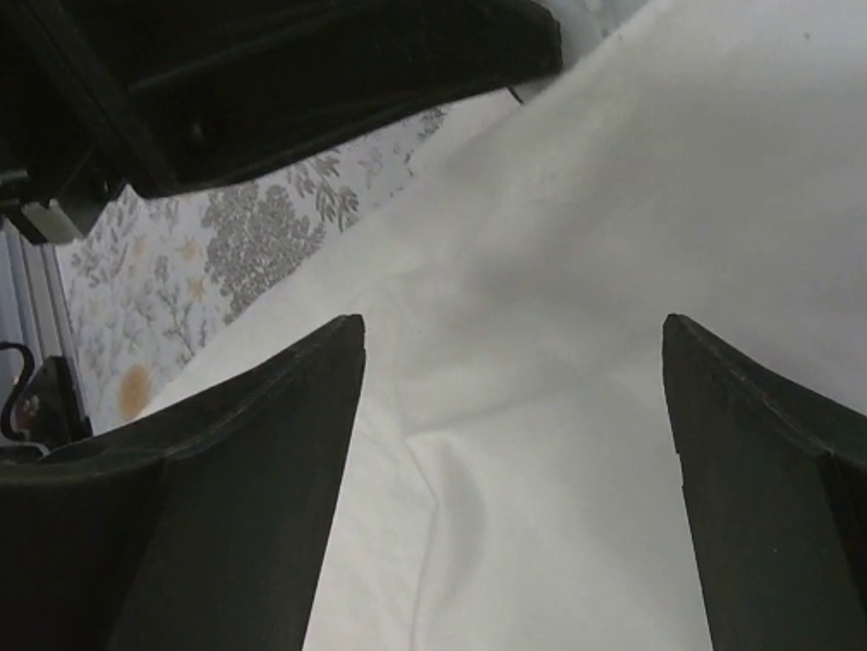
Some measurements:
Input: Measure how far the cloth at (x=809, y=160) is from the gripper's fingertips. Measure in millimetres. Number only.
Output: 141
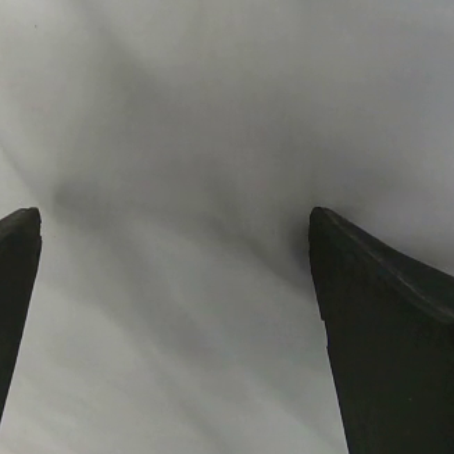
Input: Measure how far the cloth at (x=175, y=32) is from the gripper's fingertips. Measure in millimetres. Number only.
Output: 51
